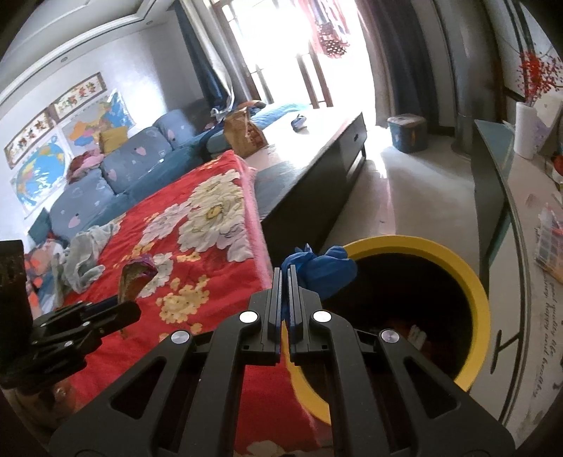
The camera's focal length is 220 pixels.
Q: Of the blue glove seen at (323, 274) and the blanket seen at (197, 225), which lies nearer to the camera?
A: The blue glove.
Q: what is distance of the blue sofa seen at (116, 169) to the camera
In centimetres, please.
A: 199.2 centimetres.
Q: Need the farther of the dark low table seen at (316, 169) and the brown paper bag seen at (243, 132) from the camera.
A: The brown paper bag.
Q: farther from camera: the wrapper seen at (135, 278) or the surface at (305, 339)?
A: The wrapper seen at (135, 278).
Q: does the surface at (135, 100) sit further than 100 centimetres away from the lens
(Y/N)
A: Y.
